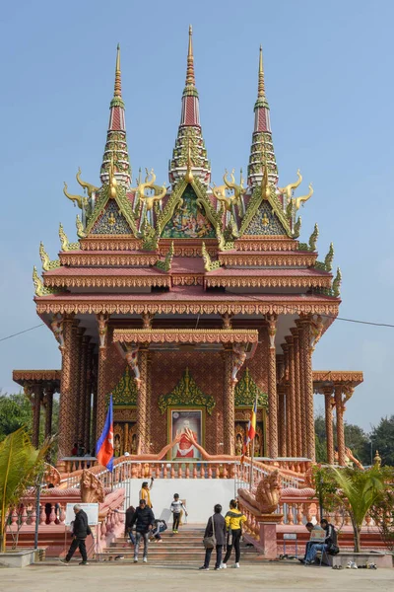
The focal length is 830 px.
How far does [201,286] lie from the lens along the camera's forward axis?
29.0m

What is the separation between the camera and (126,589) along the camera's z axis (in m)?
10.5

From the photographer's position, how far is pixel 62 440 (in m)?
26.1

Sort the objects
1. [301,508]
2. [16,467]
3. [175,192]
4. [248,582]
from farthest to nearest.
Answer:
[175,192] → [301,508] → [16,467] → [248,582]

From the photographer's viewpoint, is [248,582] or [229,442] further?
[229,442]

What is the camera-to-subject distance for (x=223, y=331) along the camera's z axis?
25625 millimetres

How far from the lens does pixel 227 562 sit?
47.4ft

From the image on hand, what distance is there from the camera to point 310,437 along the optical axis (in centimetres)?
2644

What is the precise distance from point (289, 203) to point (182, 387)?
7.78 meters

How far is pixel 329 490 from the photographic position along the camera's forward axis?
604 inches

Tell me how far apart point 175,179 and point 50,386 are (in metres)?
9.69

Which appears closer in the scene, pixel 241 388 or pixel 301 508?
pixel 301 508

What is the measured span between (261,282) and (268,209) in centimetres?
368

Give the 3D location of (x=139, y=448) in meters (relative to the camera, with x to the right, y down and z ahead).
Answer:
(-1.76, 4.65, 25.30)

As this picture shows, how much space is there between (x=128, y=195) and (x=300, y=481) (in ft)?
51.0

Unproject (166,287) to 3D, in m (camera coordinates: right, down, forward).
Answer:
(-1.04, -0.29, 28.56)

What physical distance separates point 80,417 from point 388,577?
18983mm

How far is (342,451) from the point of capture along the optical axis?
32.0 metres

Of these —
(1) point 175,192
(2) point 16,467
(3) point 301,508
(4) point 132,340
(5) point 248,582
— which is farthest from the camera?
(1) point 175,192

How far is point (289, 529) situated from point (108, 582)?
18.8 feet

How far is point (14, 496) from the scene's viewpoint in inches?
559

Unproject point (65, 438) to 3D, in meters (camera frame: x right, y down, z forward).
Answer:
(-4.16, 4.50, 26.19)

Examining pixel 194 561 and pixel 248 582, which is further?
pixel 194 561
